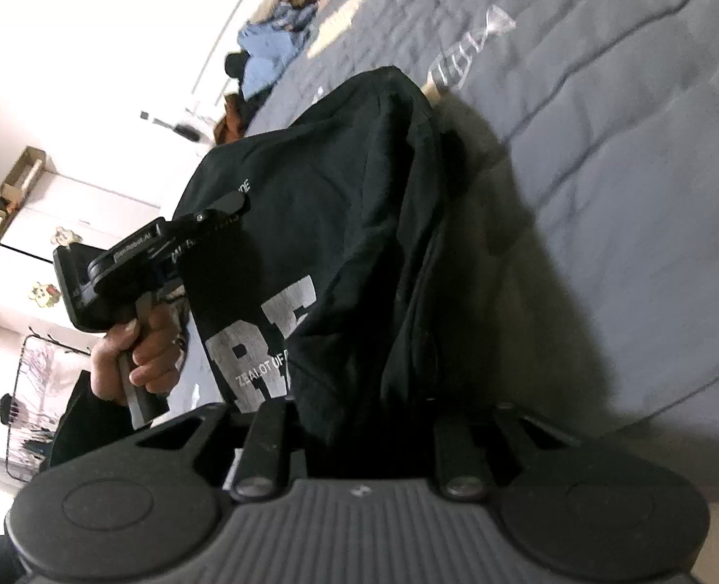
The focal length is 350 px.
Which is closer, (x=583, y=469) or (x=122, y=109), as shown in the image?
(x=583, y=469)

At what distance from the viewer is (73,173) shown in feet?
5.611

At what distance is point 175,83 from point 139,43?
32.9 centimetres

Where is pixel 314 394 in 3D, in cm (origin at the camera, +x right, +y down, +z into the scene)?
(-1.3, 3.0, 10.0)

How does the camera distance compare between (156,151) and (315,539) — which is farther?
(156,151)

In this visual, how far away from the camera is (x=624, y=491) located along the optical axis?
0.147 feet

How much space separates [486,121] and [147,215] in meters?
2.473

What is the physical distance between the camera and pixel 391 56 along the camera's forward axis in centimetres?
39.4

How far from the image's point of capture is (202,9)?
120.2cm

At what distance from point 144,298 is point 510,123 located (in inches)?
12.15

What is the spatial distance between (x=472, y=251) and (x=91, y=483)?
19.0 cm

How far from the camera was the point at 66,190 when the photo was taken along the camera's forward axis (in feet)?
5.803

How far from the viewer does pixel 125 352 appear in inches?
9.80

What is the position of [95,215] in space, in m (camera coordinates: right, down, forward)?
(-1.859, -0.551, 1.991)

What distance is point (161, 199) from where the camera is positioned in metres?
2.056

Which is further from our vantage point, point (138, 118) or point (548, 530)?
point (138, 118)

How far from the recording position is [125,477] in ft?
0.167

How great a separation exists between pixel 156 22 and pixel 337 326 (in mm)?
1987

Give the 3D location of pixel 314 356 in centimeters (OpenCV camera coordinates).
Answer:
(-1.3, 1.9, 10.6)

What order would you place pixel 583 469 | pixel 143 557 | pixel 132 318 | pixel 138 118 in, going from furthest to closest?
pixel 138 118 > pixel 132 318 > pixel 583 469 > pixel 143 557

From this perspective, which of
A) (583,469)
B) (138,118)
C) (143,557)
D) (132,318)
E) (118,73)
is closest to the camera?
(143,557)

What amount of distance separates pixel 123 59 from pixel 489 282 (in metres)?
2.097

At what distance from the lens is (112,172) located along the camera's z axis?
1.806 metres
